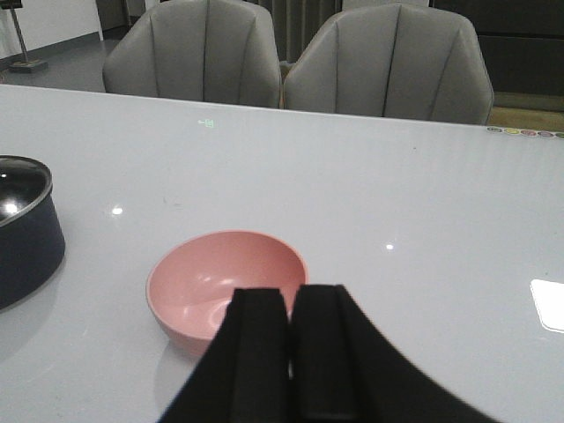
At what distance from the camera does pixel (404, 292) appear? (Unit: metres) The depth is 0.437 m.
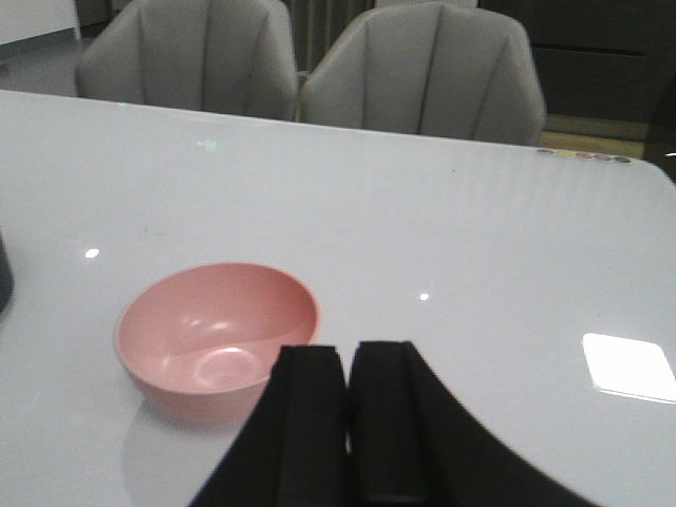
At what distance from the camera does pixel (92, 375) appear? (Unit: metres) The depth is 0.383 m.
